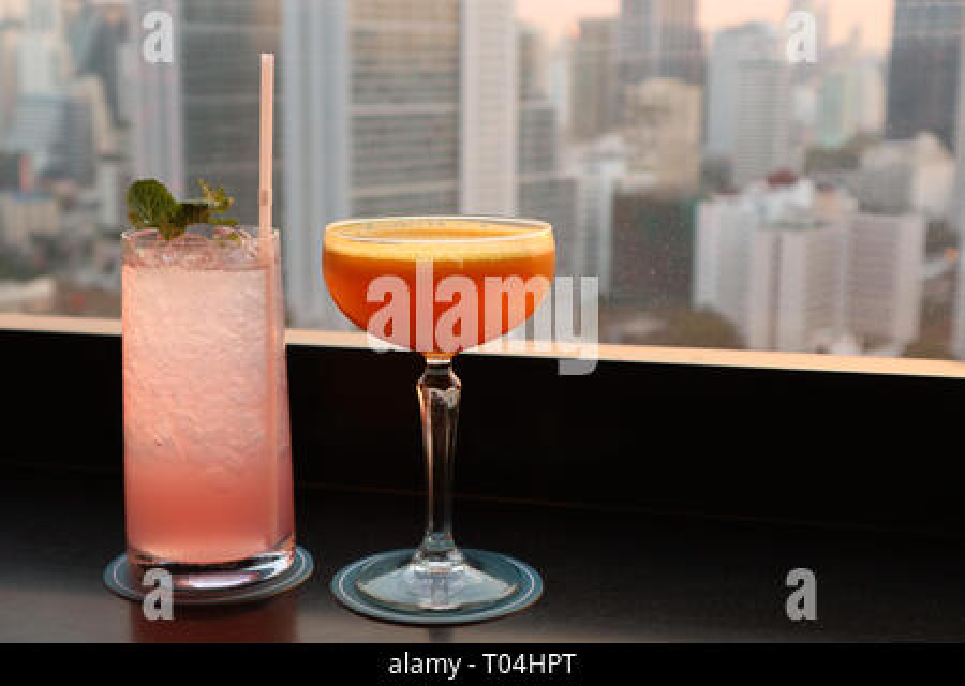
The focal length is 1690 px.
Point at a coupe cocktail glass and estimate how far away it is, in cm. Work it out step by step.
Location: (427, 324)
Opposite edges: (436, 612), (440, 217)
Size in the image = √((440 - 436)² + (612 - 217)²) = 395 px
Physical size ≈ 16.4 cm
Distance = focal length · physical size / size in the image = 1690 · 16.4 / 395 = 70.2 cm
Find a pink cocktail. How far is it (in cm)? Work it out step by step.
Location: (204, 410)
Opposite edges: (196, 234), (217, 586)
Size in the image = √((217 - 196)² + (586 - 234)²) = 353 px
Physical size ≈ 14.7 cm
Distance = focal length · physical size / size in the image = 1690 · 14.7 / 353 = 70.4 cm
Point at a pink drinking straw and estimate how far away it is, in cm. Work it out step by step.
Location: (266, 256)
Opposite edges: (262, 54), (275, 517)
Size in the image = √((275 - 262)² + (517 - 54)²) = 463 px
Physical size ≈ 19.2 cm
Distance = focal length · physical size / size in the image = 1690 · 19.2 / 463 = 70.1 cm
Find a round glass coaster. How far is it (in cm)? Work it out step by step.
Location: (436, 618)
Opposite edges: (333, 590), (541, 590)
Size in the image = 541 - 333 = 208 px
Physical size ≈ 8.9 cm
Distance = focal length · physical size / size in the image = 1690 · 8.9 / 208 = 72.3 cm
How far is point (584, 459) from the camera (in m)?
0.830
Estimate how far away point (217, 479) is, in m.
0.708
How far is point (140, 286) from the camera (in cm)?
70.3
